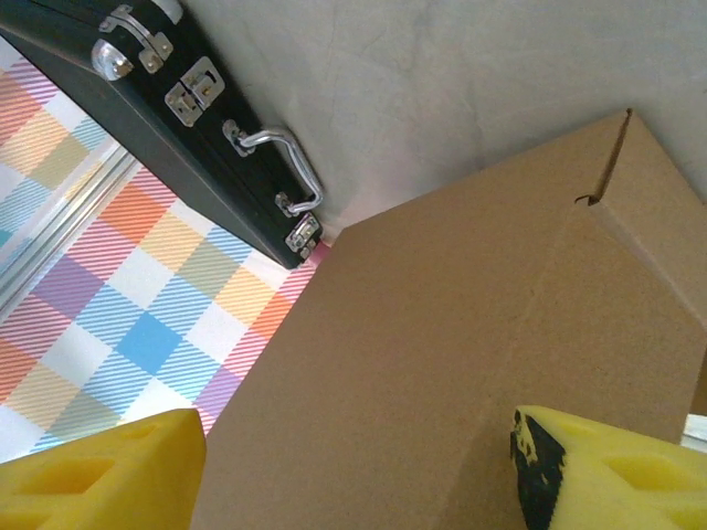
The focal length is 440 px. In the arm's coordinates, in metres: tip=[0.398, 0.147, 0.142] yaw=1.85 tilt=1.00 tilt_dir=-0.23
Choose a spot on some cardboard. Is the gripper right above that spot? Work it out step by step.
Cardboard: pixel (538, 282)
Spot straight below the gripper: (630, 36)
Gap right in the picture ~ 0.018 m (measured parallel to the ground, though from here the point appears left of the landing spot)
Gap up in the picture ~ -0.014 m
Picture right, in the arm's axes = (cos(yaw), sin(yaw)) = (cos(1.85), sin(1.85)) = (-0.276, 0.961)
Picture up, in the arm's axes = (-sin(yaw), cos(yaw)) = (-0.961, -0.276)
Move = gap right * picture right + gap up * picture up = 0.018 * (-0.276, 0.961) + (-0.014) * (-0.961, -0.276) = (0.008, 0.021) m
New position = tip + move = (0.398, 0.147) + (0.008, 0.021) = (0.406, 0.168) m
Distance to move = sqrt(0.008**2 + 0.021**2) = 0.022 m
Lined up (within 0.02 m)? 0.022 >= 0.02, so no
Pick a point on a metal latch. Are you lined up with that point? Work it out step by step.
Metal latch: pixel (200, 85)
Spot straight below the gripper: (630, 36)
Gap right in the picture ~ -0.200 m
Gap up in the picture ~ -0.134 m
Picture right, in the arm's axes = (cos(yaw), sin(yaw)) = (cos(1.85), sin(1.85)) = (-0.276, 0.961)
Picture up, in the arm's axes = (-sin(yaw), cos(yaw)) = (-0.961, -0.276)
Move = gap right * picture right + gap up * picture up = -0.200 * (-0.276, 0.961) + (-0.134) * (-0.961, -0.276) = (0.184, -0.155) m
New position = tip + move = (0.398, 0.147) + (0.184, -0.155) = (0.582, -0.008) m
Distance to move = sqrt(0.184**2 + (-0.155)**2) = 0.241 m
Lined up (within 0.02 m)? 0.241 >= 0.02, so no
